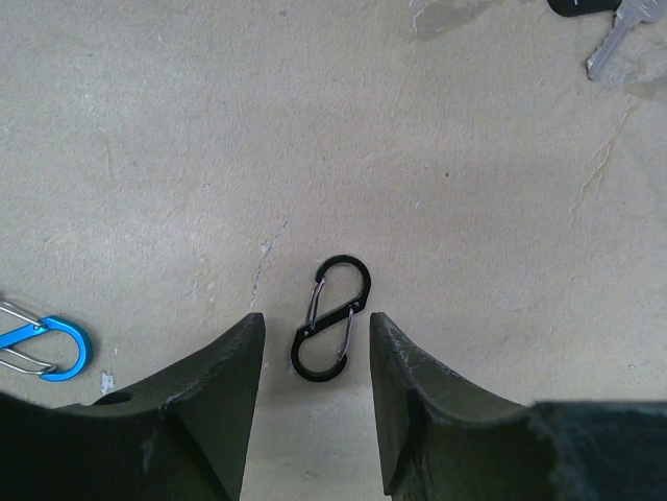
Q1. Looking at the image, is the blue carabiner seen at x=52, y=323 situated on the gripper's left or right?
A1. Left, judging by the image.

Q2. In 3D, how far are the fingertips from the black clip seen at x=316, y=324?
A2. My estimate: 0.013 meters.

